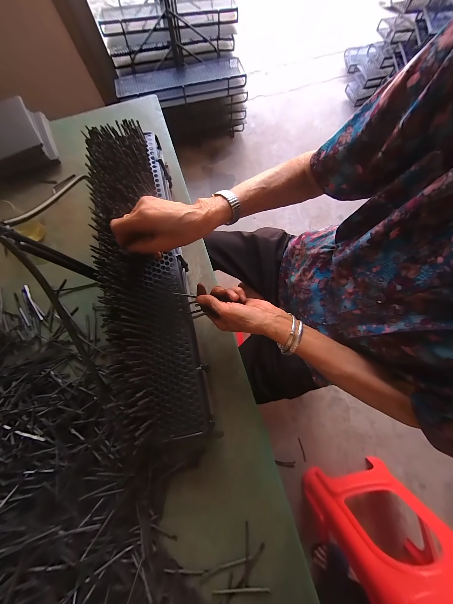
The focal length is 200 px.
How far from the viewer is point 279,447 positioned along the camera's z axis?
0.897 meters

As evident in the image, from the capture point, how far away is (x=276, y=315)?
29.4 cm

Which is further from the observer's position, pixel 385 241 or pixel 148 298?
pixel 148 298

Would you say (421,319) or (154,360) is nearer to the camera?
(421,319)

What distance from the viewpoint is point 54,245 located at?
1.575 feet

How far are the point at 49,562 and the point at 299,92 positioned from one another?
2261mm

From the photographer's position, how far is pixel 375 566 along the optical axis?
0.576 metres

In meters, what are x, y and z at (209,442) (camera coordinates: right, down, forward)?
(-0.032, 0.269, 0.374)

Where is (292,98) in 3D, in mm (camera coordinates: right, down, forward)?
(452, -1388, 1332)

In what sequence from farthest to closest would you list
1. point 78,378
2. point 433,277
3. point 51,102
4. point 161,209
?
point 51,102
point 78,378
point 161,209
point 433,277

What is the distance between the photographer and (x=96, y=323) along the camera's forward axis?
17.10 inches

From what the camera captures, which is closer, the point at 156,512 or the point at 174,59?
the point at 156,512

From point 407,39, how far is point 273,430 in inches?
86.39

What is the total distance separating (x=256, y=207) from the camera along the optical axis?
0.334 meters

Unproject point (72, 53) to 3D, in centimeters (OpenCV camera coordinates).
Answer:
(-71.9, -116.3, 91.5)

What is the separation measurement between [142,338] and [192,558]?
1.297ft

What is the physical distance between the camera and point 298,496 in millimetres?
867

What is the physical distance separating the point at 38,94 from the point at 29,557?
1828 mm

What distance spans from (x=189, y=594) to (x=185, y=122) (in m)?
1.707

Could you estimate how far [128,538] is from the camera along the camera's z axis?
1.103 ft

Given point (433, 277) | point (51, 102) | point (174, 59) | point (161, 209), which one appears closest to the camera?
point (433, 277)

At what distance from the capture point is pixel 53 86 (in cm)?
102.0

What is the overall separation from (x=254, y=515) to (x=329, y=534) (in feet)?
2.232
